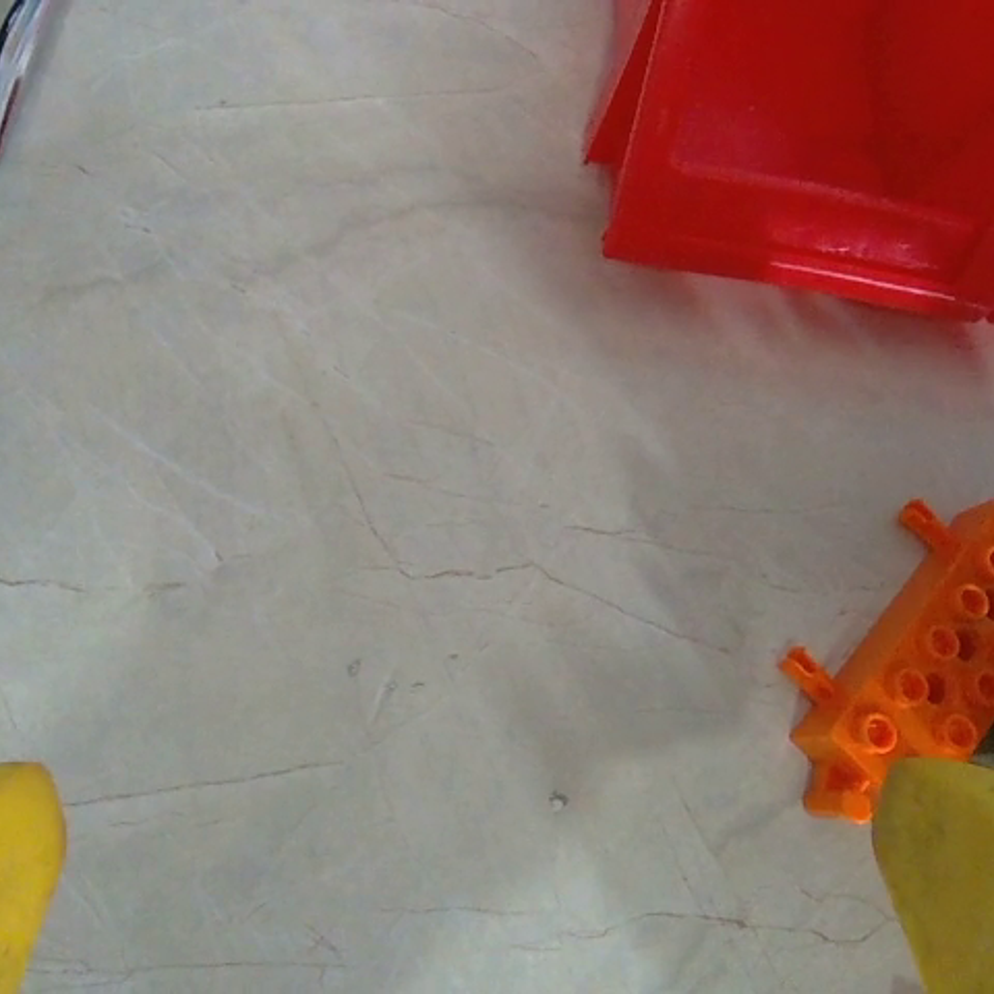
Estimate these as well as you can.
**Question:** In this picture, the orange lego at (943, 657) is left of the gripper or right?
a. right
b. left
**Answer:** a

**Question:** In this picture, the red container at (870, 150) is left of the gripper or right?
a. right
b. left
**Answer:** a

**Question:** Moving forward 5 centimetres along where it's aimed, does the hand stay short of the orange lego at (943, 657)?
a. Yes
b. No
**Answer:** a

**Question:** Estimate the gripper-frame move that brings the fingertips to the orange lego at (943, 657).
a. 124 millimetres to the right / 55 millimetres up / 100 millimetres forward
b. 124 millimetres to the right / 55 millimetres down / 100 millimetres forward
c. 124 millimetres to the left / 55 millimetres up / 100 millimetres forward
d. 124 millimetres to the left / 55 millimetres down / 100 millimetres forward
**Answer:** b

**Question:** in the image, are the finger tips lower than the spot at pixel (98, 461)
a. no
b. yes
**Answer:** b

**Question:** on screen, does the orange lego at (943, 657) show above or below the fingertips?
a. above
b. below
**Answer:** a

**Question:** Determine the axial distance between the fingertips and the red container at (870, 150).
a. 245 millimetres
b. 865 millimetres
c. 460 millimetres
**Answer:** a

